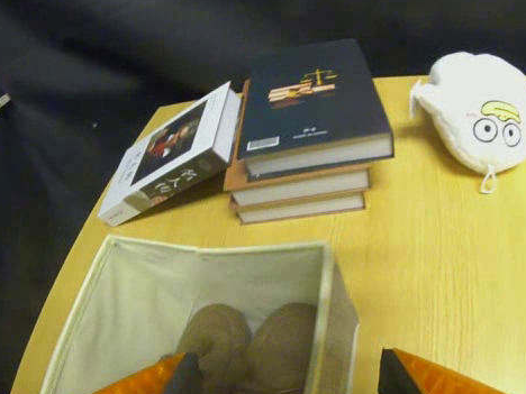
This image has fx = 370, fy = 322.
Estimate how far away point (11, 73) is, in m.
0.677
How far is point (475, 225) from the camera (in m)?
0.393
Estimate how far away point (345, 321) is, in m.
0.273
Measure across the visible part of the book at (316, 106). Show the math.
Actual span ≈ 16.6 cm
Opposite edges: (243, 117), (378, 97)
Span in the image = √((378 − 243)² + (117 − 97)²) = 136 px
